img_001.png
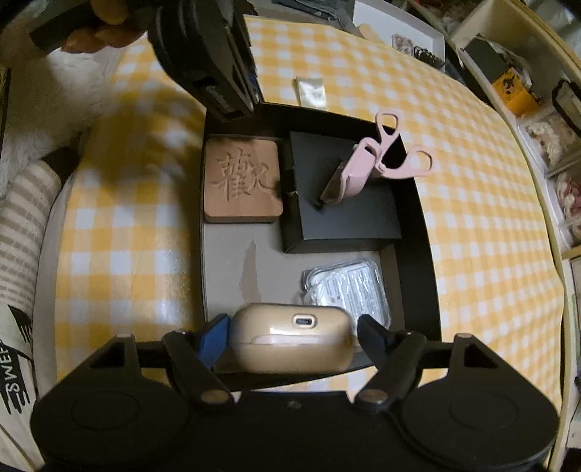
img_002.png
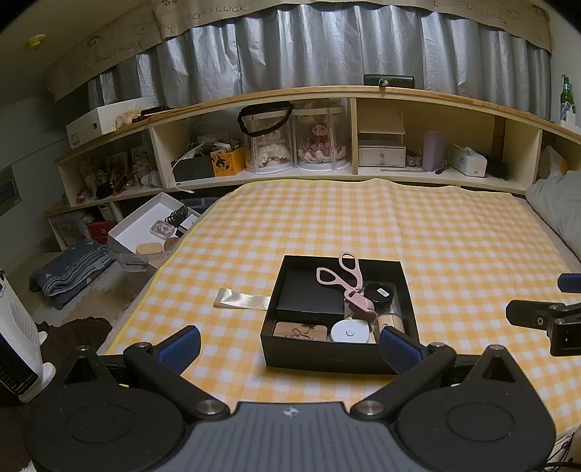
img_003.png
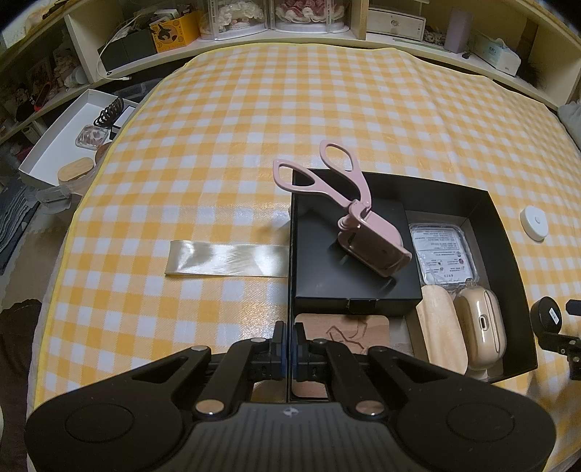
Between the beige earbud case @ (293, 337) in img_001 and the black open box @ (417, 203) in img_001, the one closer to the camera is the beige earbud case.
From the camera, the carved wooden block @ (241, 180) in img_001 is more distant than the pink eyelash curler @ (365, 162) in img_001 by 3cm.
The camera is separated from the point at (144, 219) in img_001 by 20cm.
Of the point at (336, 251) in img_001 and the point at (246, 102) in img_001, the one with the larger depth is the point at (336, 251) in img_001.
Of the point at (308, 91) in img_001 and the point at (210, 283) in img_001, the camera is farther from the point at (308, 91) in img_001.
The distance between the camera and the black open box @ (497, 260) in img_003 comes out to 20cm.
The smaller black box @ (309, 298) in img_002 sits 40cm from the camera.
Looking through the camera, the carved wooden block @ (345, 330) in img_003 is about 20cm away.
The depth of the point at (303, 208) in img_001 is 20cm.
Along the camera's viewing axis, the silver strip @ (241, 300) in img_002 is 46cm out.
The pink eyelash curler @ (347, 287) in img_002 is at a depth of 40cm.
